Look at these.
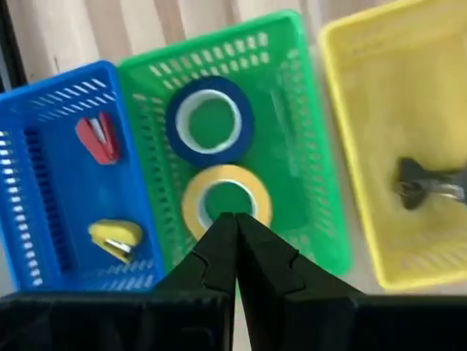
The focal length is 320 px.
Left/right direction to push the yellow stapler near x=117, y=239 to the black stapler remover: right.
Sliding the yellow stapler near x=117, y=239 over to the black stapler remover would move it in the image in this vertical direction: up.
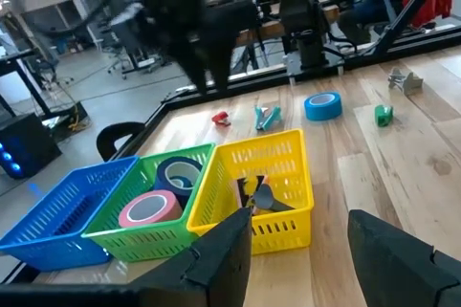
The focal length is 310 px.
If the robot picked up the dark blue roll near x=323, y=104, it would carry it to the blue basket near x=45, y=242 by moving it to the left in the frame.
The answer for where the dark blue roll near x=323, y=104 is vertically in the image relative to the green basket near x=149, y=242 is up.
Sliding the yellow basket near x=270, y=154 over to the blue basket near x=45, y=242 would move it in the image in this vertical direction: down.
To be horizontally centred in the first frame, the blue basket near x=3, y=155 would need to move right.
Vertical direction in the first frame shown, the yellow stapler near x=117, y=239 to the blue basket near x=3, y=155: up.
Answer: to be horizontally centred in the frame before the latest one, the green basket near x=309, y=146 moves left.
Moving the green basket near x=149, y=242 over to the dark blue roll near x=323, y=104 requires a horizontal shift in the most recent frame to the right.
